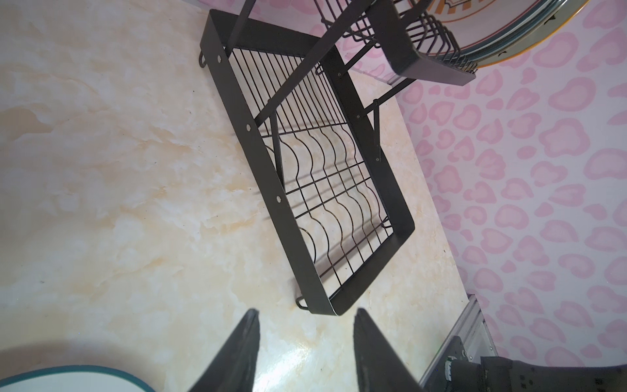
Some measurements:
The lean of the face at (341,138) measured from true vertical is 86°.
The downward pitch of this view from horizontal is 46°.
